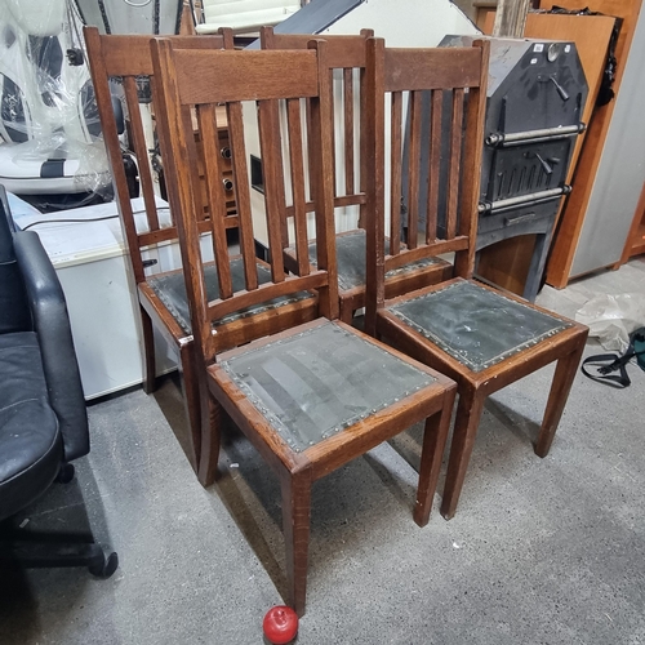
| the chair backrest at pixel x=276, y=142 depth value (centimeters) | 157.6 |
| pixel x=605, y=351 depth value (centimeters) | 231.1 |
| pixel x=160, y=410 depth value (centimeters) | 204.6 |
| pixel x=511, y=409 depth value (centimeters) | 205.3 |
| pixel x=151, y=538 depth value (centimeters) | 168.2 |
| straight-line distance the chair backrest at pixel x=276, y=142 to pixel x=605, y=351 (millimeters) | 1358 |
